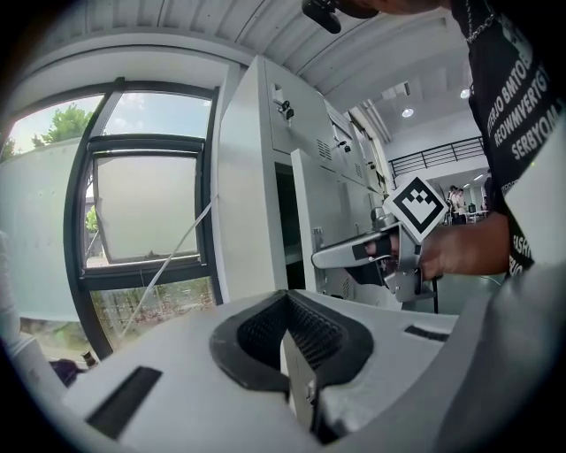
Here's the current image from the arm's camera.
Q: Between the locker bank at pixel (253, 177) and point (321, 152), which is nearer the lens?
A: locker bank at pixel (253, 177)
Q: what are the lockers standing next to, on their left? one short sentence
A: the lockers are next to a window.
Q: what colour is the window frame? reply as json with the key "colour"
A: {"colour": "black"}
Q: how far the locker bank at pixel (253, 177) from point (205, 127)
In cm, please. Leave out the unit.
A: 104.5
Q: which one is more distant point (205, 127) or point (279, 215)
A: point (205, 127)
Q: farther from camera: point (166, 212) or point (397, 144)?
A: point (397, 144)
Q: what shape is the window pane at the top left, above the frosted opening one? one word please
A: rectangular
